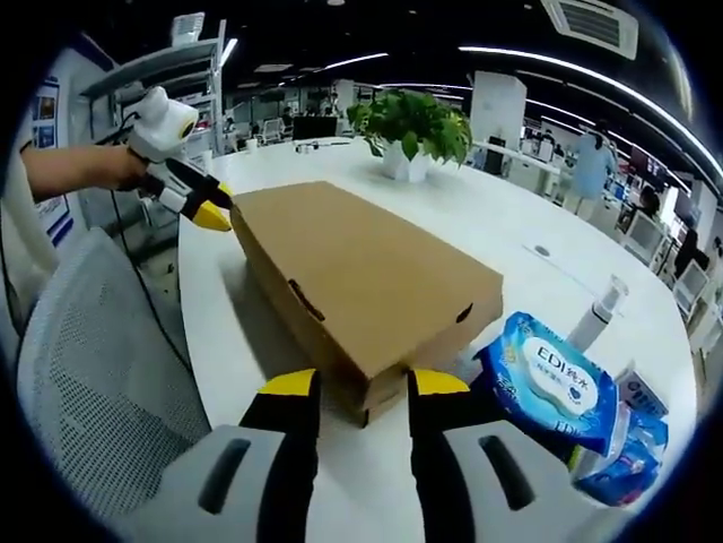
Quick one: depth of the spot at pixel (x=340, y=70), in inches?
192.7 in
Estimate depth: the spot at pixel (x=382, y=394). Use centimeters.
11.0 cm
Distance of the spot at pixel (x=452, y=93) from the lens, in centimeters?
467.6 cm
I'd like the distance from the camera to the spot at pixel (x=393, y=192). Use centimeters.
59.8 cm
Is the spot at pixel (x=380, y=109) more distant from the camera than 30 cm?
yes
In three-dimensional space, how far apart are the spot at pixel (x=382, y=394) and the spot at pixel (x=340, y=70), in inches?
287.3 in
